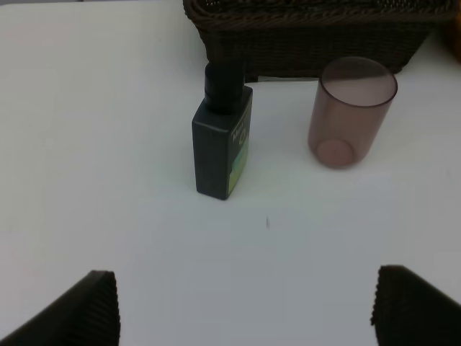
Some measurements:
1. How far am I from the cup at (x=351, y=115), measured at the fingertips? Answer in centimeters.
29 cm
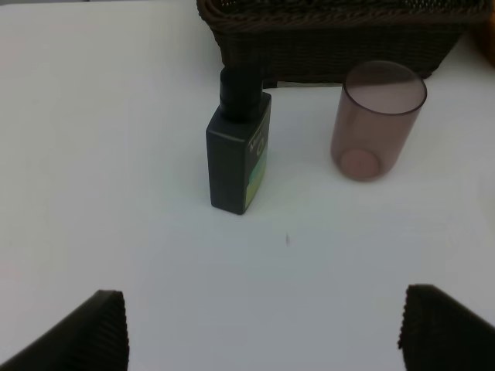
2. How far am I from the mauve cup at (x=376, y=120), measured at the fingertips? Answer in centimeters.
28 cm
